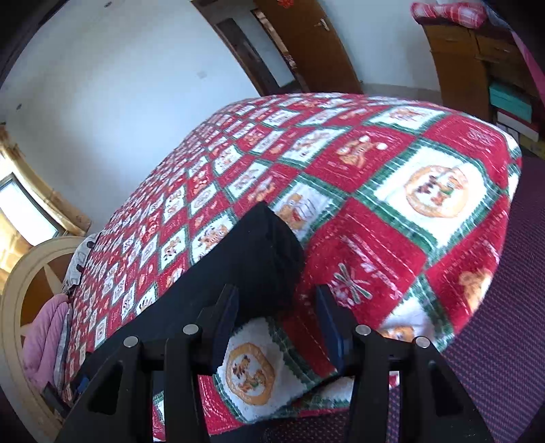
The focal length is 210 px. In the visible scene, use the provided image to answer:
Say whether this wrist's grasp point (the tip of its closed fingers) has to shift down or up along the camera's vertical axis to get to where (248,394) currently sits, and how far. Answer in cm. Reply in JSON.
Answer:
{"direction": "down", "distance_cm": 8.2}

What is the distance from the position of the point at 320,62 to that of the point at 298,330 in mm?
2846

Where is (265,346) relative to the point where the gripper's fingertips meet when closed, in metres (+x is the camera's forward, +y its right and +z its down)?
(0.000, -0.007, 0.040)

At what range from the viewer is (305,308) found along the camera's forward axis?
124 mm

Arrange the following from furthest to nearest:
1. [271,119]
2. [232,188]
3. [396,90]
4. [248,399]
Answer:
1. [396,90]
2. [271,119]
3. [232,188]
4. [248,399]

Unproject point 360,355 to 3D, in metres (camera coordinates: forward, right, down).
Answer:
(0.064, 0.032, 0.045)

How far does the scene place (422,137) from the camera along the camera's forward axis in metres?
0.140

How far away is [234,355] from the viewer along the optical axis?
0.469 feet

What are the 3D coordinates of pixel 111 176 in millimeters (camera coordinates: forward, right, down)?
(1863, -1942, -697)

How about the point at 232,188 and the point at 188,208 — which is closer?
the point at 232,188

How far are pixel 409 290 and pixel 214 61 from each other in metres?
2.685

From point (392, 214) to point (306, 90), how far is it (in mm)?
4000

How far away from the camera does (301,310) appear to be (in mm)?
125

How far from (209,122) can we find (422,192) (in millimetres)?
1351

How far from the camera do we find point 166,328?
18.7 centimetres

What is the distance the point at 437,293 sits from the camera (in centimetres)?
9.0

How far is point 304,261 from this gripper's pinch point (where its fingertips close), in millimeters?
31

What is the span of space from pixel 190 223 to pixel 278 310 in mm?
312

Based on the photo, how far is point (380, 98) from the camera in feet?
1.131

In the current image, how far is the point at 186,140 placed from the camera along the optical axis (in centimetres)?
129.4

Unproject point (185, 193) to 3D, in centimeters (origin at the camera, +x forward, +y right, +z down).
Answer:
(54.4, -25.1, -11.6)

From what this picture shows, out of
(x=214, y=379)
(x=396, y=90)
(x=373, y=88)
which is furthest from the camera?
(x=373, y=88)

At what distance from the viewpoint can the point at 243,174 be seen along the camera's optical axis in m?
0.389

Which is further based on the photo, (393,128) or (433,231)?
(393,128)

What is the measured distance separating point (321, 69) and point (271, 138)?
2.511 m

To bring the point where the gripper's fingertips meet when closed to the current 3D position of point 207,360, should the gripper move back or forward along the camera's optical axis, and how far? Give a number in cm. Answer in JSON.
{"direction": "back", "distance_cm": 6.8}

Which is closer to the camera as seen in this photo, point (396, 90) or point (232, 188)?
point (232, 188)
